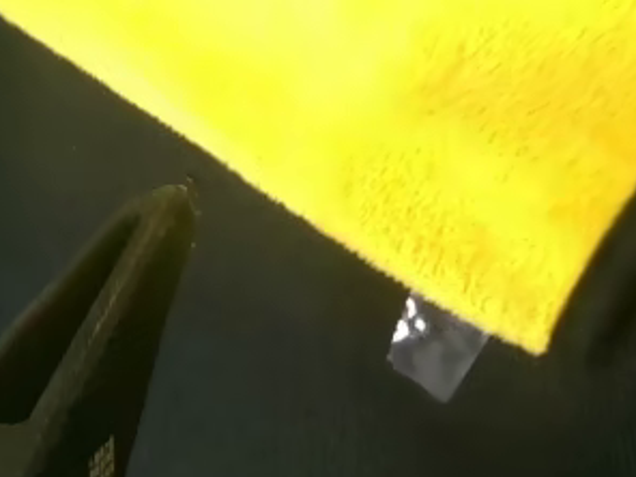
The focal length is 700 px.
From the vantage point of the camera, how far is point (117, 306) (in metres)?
0.10

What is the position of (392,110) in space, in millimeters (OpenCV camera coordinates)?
(15, -26, 142)

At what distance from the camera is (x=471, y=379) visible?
15.3 cm

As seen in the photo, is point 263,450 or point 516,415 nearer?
point 516,415

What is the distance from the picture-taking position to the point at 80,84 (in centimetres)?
19.2

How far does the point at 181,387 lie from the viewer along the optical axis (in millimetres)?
199

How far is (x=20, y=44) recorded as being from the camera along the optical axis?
0.658ft

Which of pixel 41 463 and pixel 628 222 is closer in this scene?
pixel 41 463

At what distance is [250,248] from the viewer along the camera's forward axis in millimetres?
176

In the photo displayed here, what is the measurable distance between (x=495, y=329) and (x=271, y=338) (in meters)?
0.06

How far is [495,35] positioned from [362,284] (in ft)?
0.21

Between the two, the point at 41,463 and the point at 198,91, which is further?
the point at 198,91

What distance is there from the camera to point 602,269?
130mm

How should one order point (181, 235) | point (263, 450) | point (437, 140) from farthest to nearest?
point (263, 450) > point (437, 140) > point (181, 235)

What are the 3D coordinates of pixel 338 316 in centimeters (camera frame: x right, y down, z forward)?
(0.5, 1.9, 16.7)

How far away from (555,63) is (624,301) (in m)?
0.05

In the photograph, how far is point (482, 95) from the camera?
0.13 metres

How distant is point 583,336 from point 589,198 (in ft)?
0.10

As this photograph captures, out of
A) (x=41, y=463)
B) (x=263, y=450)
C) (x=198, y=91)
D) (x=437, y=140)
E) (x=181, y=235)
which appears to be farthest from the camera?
(x=263, y=450)

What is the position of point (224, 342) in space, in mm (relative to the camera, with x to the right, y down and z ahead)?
(-24, 28, 187)

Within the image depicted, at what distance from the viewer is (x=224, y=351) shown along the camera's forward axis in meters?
0.19

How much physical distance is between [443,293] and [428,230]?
0.01 m
